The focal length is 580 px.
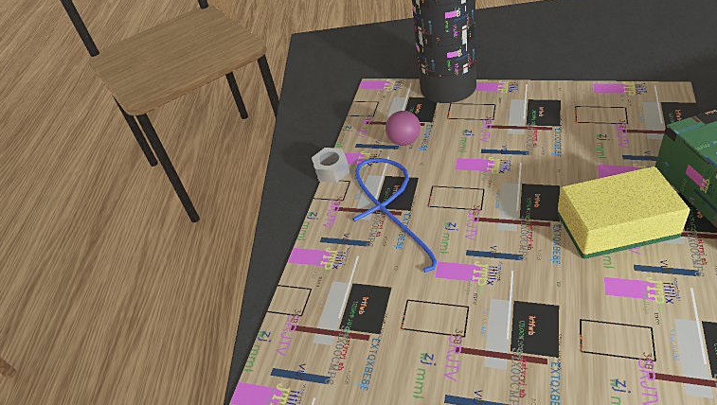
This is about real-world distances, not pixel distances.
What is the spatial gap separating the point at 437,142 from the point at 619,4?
411 millimetres

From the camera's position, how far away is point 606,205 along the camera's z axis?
542 millimetres

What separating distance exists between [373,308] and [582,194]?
23.0cm

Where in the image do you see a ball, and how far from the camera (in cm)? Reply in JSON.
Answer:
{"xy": [403, 128], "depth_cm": 67.9}

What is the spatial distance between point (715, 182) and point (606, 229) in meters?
0.116

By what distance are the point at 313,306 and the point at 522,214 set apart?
0.777 ft

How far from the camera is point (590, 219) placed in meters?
0.534

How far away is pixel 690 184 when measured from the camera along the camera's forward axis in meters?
0.569

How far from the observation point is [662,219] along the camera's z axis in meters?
0.527

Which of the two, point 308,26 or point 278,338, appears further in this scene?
point 308,26

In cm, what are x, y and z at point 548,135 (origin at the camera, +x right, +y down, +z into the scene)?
(22.7, -7.9, 68.3)

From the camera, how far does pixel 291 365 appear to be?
52.2 cm

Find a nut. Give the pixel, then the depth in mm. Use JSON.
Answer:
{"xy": [328, 160], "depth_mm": 701}

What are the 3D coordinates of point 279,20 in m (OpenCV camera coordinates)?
(-0.377, -0.875, 2.762)

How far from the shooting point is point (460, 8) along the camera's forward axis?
666 mm

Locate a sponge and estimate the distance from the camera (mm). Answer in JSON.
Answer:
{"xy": [621, 212], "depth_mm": 534}

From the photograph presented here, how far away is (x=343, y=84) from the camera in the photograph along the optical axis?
829mm

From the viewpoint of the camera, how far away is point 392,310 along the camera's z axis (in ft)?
1.791
